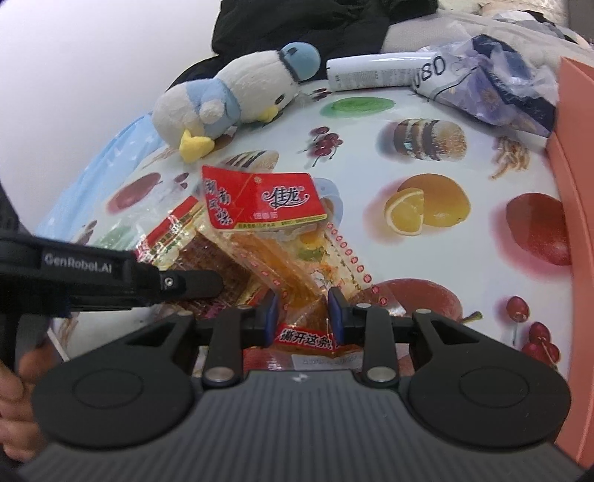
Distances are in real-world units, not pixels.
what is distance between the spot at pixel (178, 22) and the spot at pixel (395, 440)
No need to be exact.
1754 millimetres
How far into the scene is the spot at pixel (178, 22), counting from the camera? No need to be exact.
1098 millimetres
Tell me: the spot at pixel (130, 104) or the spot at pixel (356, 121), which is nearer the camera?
the spot at pixel (356, 121)
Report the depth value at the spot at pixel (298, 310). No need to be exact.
134 millimetres
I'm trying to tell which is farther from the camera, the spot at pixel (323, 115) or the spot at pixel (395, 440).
the spot at pixel (323, 115)
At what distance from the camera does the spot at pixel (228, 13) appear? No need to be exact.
501 millimetres
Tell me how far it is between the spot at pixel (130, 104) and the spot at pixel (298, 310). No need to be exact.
1369 millimetres
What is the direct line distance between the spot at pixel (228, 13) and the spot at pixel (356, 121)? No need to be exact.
495 millimetres
